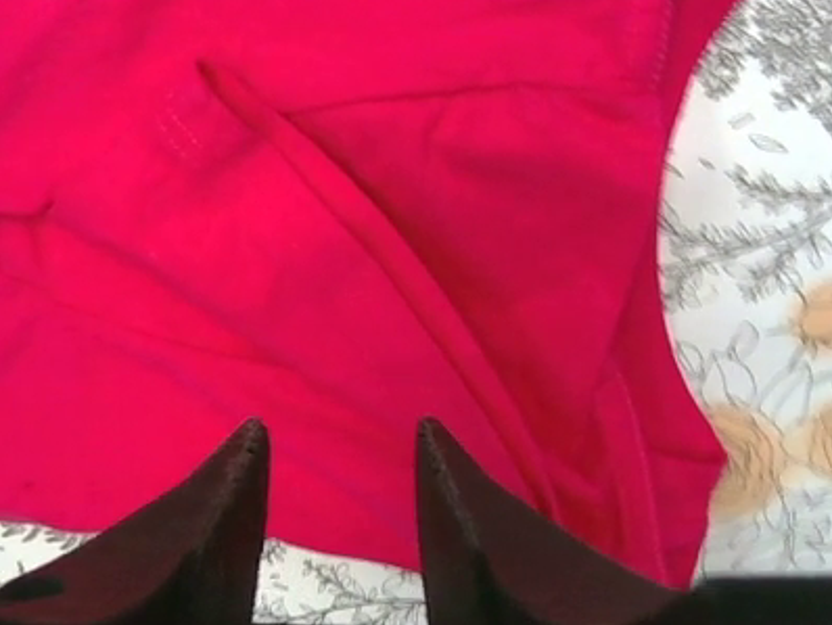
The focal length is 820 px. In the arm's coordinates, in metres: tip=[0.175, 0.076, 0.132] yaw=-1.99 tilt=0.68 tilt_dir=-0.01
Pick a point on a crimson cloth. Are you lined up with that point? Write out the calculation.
Crimson cloth: at (289, 147)
Where the gripper would land if it went straight down: (452, 308)
Error right in the picture ≈ -0.052 m
Error up in the picture ≈ 0.047 m
Picture right, in the arm's axes = (cos(yaw), sin(yaw)) = (cos(-1.99), sin(-1.99)) = (-0.407, -0.913)
Picture up, in the arm's axes = (-sin(yaw), cos(yaw)) = (0.913, -0.407)
Move = error right × picture right + error up × picture up = -0.052 × (-0.407, -0.913) + 0.047 × (0.913, -0.407) = (0.064, 0.028) m
Target = tip + move = (0.175, 0.076) + (0.064, 0.028) = (0.239, 0.104) m
Length of the move = √(0.064² + 0.028²) = 0.070 m
Lined up (within 0.02 m)? 0.070 ≥ 0.02, so no
